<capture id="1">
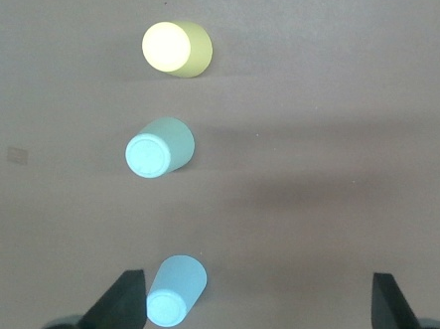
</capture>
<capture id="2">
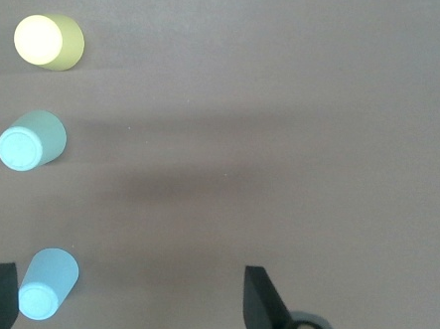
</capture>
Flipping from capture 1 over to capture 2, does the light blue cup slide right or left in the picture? left
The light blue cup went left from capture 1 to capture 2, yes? yes
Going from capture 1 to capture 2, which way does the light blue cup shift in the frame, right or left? left
